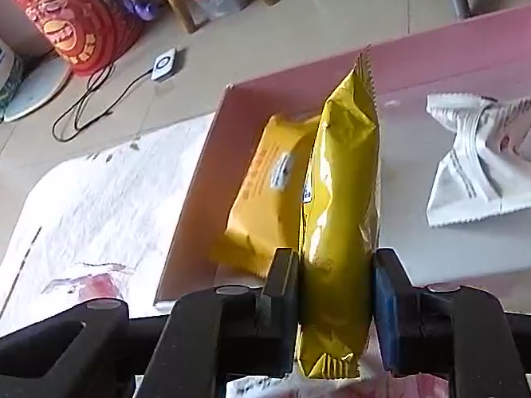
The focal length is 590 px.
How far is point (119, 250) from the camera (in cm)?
45.0
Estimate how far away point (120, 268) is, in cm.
43.4
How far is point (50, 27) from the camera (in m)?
1.412
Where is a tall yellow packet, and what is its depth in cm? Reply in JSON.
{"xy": [341, 190], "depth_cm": 12.2}
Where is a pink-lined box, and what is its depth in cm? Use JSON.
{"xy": [518, 42], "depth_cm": 39.1}
